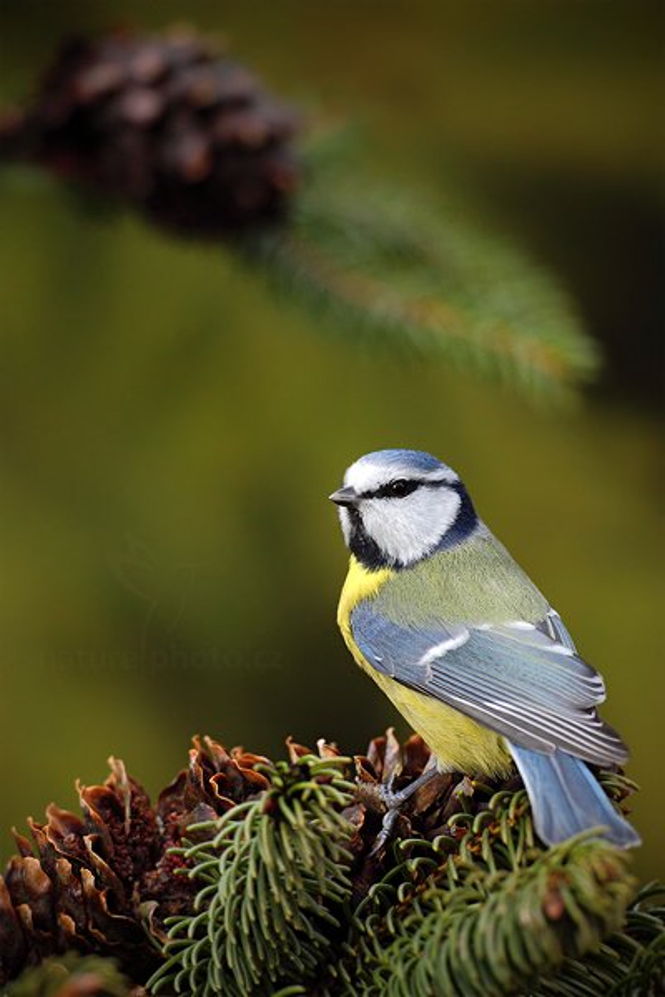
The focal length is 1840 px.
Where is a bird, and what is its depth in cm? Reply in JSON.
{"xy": [469, 645], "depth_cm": 43.2}
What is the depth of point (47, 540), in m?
0.616
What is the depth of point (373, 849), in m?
0.368
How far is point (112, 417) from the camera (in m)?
0.629
